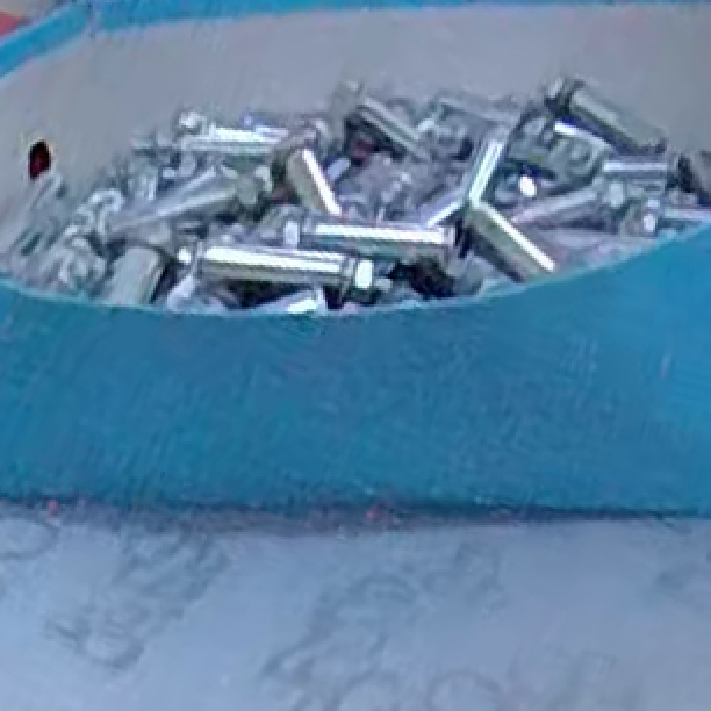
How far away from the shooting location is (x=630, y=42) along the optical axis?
23.31 inches

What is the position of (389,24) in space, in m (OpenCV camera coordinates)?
(0.012, -0.124, 0.608)

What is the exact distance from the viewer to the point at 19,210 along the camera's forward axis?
0.59 m

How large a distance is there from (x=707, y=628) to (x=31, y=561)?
19.5 centimetres

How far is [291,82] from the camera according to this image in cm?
62.2

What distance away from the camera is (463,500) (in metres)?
0.46

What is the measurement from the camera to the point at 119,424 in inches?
18.46

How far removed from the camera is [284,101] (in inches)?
24.61

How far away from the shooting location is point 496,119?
0.61 meters

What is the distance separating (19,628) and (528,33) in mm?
286

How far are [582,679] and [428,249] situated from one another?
132 mm

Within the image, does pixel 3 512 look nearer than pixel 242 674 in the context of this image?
No

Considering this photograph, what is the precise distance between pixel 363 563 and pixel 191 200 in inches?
5.16

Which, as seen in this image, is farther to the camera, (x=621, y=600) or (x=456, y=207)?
(x=456, y=207)

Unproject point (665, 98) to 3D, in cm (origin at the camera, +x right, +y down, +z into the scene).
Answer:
(11.5, -9.5, 59.3)

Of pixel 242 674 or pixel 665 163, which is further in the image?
pixel 665 163

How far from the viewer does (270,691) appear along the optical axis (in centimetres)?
42.3

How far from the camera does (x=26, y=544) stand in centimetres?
49.0

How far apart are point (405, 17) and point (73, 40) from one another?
0.12m

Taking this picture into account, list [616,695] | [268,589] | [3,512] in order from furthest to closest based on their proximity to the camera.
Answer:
[3,512], [268,589], [616,695]

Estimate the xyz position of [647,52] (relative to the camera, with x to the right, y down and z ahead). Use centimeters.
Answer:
(10.8, -11.2, 59.2)

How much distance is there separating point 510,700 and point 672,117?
0.877 feet

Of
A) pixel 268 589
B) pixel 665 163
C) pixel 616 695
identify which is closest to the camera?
pixel 616 695
